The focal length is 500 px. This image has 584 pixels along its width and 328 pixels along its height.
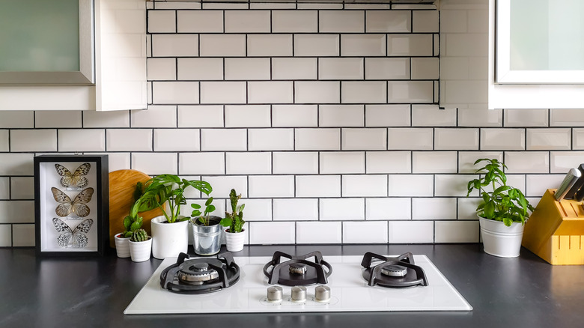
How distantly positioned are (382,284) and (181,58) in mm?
1044

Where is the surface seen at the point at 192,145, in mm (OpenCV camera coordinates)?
(-362, -67, 1825)

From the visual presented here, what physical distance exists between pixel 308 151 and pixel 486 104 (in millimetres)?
652

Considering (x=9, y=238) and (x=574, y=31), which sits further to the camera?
(x=9, y=238)

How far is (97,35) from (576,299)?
1.47 meters

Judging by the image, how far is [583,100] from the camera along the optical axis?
56.5 inches

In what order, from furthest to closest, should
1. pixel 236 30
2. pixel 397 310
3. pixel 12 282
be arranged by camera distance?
pixel 236 30, pixel 12 282, pixel 397 310

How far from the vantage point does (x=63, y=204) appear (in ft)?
5.78

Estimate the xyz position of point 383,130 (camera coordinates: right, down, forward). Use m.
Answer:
(0.33, -0.12, 1.83)

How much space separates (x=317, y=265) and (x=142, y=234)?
2.01 feet

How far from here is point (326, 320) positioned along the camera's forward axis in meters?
1.20

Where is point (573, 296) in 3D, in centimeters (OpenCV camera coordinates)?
(76, 36, 135)

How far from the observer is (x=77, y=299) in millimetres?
1333

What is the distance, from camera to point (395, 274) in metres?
1.45

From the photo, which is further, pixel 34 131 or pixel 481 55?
pixel 34 131

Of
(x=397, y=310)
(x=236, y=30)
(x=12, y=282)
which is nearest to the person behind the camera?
(x=397, y=310)

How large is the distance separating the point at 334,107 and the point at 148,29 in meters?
0.72

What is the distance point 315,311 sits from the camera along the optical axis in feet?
4.07

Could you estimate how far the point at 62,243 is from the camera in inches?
69.2

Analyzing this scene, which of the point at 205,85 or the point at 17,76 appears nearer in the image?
the point at 17,76

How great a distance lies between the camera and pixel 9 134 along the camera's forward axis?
1.81 m

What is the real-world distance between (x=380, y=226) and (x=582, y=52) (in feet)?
2.81

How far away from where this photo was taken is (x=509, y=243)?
1688mm
